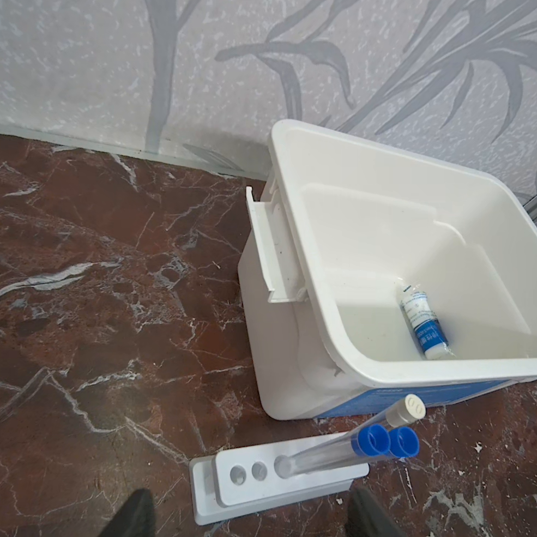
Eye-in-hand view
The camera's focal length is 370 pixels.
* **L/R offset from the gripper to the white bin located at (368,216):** Right by 15 cm
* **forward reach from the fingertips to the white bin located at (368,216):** 38 cm
